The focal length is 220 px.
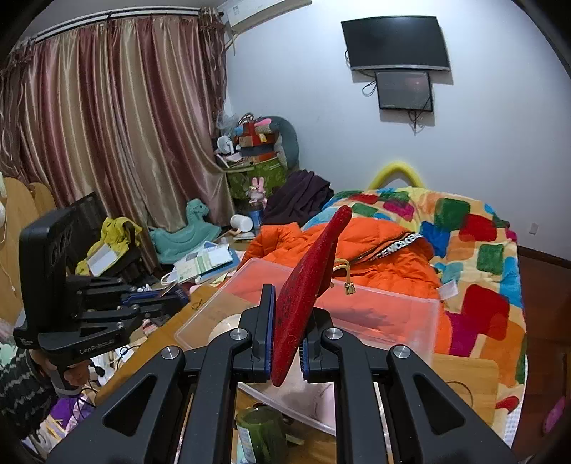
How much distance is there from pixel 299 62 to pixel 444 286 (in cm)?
187.5

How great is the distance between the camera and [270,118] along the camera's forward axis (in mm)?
1734

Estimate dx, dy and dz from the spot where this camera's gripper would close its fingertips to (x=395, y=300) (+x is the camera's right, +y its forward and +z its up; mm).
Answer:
(125, 84, -34)

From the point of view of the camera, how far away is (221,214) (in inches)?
79.61

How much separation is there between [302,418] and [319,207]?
1.04 metres

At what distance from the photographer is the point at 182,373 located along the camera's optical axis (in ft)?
0.20

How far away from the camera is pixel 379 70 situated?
107.0 centimetres

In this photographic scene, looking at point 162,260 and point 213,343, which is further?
point 162,260

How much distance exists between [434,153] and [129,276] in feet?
8.28

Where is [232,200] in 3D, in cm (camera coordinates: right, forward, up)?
(-45.7, 199.7, 34.2)

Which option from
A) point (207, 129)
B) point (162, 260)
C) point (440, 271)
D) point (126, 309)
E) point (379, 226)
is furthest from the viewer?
point (207, 129)

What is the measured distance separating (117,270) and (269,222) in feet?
3.12

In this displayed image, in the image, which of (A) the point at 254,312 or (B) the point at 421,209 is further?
(B) the point at 421,209

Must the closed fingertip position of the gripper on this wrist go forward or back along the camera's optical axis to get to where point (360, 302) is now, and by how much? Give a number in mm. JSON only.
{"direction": "forward", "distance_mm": 114}

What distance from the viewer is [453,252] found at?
1.795 ft

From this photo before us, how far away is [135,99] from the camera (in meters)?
1.20

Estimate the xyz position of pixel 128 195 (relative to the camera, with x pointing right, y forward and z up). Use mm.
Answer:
(-1170, 1374, 320)

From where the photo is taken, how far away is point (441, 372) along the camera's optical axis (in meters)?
0.18

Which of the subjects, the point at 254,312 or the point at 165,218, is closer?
the point at 254,312

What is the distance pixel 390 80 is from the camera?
107.1 centimetres

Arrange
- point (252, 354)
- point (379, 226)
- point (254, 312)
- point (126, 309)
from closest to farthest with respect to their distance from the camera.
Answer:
point (252, 354) → point (254, 312) → point (126, 309) → point (379, 226)

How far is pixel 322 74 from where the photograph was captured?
1368 millimetres

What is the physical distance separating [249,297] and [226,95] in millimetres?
2316

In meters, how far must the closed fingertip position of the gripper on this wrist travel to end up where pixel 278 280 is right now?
0.18

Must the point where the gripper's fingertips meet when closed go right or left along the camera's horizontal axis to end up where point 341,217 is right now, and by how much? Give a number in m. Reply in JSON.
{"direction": "right", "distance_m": 0.022}

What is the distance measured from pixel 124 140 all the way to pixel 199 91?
83.4 centimetres

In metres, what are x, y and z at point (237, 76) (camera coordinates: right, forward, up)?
(-0.441, 1.757, 1.606)
